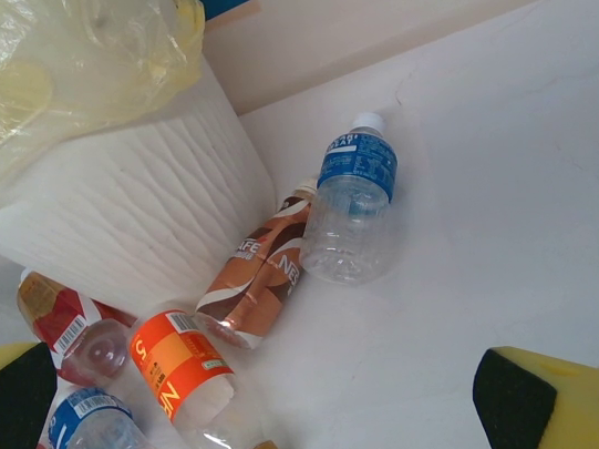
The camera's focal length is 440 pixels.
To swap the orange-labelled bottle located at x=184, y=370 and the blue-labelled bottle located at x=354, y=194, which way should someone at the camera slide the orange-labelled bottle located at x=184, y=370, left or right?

right

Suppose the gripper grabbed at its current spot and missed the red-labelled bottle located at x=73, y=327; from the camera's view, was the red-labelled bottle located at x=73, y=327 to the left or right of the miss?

left

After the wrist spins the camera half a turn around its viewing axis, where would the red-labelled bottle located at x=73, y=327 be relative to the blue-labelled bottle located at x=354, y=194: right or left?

right

